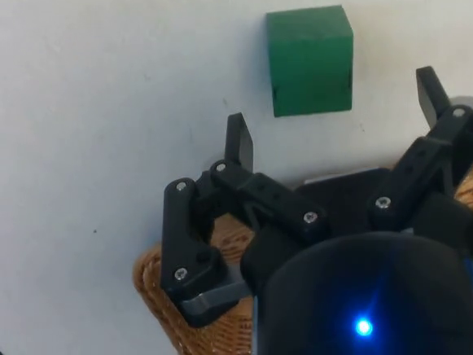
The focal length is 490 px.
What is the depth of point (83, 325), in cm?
49.8
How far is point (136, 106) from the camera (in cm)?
35.8
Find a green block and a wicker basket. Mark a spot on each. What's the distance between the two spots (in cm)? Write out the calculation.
Green block: pixel (310, 41), depth ≈ 28.1 cm
Wicker basket: pixel (229, 336), depth ≈ 46.9 cm
Gap in the image plane ≈ 23.8 cm
Depth gap = 46.9 - 28.1 = 18.8 cm
Straight-line distance = sqrt(gap in the image plane^2 + depth gap^2) = sqrt(23.8^2 + 18.8^2) = 30.3 cm
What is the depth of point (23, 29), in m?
0.325
